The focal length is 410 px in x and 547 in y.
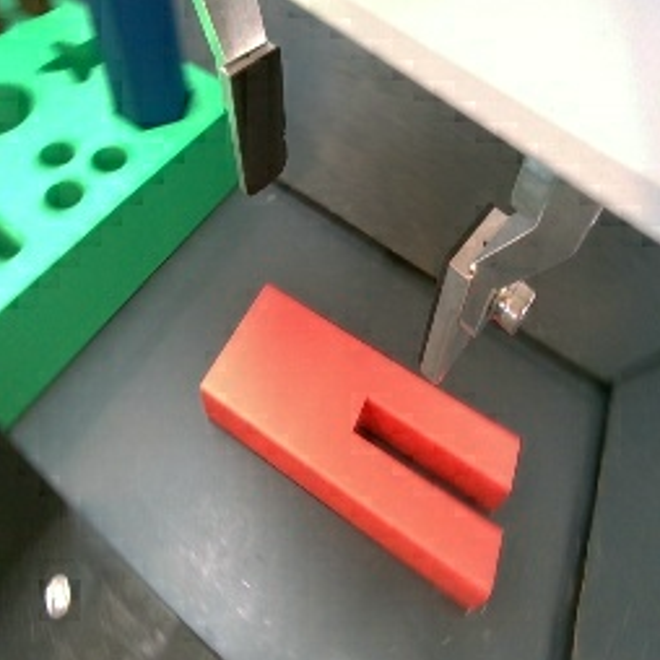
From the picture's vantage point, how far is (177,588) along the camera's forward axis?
0.182 m

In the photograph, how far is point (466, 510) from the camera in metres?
0.184

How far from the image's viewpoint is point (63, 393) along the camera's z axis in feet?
0.727

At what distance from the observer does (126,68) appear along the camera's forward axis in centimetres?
23.4

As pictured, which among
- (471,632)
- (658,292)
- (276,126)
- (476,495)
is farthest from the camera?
(658,292)

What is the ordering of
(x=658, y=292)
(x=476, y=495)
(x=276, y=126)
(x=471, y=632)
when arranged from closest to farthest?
(x=276, y=126) → (x=471, y=632) → (x=476, y=495) → (x=658, y=292)

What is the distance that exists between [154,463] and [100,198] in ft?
0.377

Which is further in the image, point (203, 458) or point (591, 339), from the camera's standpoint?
point (591, 339)

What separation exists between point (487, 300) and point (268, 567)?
0.140 metres

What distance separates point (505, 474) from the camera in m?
0.194

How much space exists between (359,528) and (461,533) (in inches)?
1.91

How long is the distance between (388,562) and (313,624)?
0.136ft

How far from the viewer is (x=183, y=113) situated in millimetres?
266

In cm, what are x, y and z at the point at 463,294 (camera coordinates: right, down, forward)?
(3.6, -0.7, 10.9)

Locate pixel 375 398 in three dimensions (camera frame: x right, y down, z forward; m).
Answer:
(0.023, 0.026, 0.208)

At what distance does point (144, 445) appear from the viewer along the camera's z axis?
212 mm

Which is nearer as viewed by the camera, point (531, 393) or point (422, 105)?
point (531, 393)

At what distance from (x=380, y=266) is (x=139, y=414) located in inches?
6.67

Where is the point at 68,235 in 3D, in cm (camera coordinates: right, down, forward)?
(-13.7, -3.7, 20.9)

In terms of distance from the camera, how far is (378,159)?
11.05 inches

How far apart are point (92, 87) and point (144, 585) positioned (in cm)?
24.7

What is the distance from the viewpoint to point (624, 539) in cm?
18.8

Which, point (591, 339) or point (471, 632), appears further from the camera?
point (591, 339)
